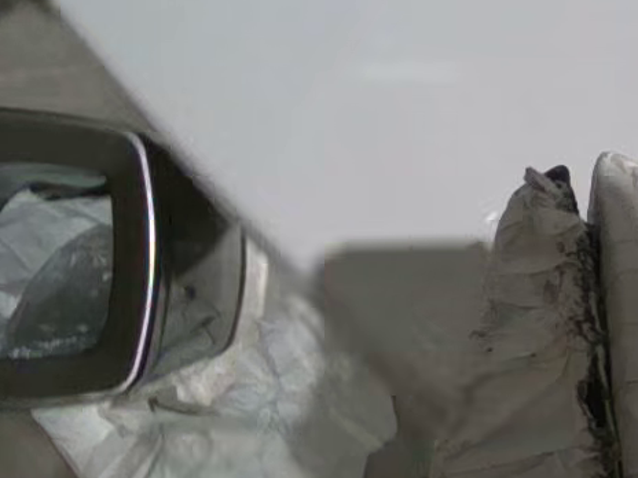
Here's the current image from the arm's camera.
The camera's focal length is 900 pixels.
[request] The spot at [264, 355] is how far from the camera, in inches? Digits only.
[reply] 33.1
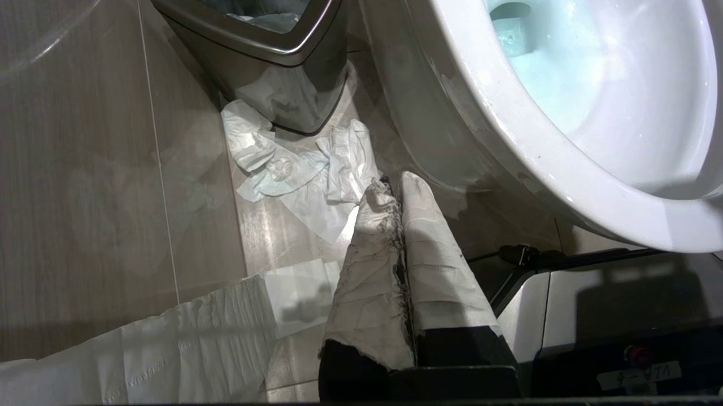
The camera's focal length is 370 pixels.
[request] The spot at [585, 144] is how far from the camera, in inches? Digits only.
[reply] 17.6
